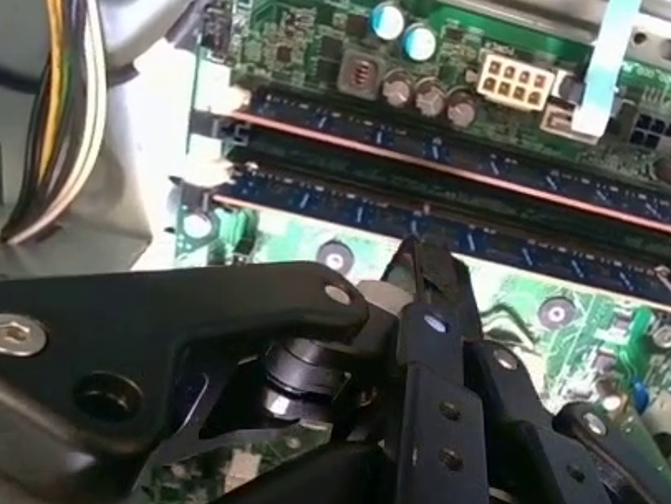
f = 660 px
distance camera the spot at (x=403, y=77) Its depth is about 178 mm.
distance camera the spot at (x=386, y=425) Its depth is about 89 mm.
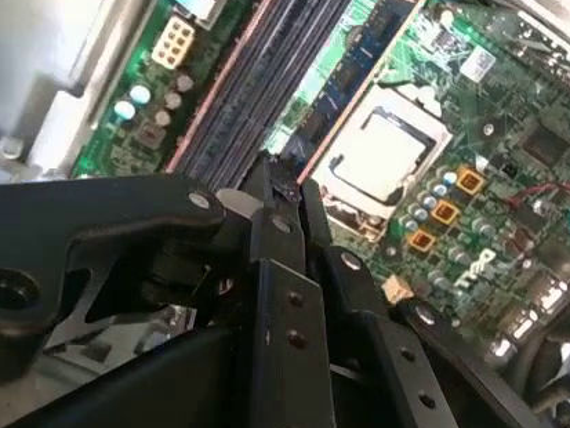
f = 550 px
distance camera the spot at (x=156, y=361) Its depth is about 76 mm.
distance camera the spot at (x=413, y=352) Its depth is about 95 mm.
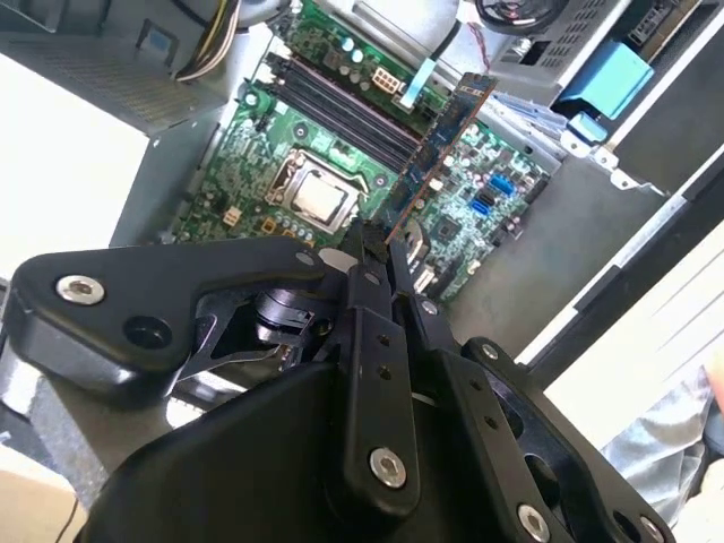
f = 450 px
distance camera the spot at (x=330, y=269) Its depth is about 121 mm.
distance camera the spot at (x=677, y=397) Its depth is about 627 mm.
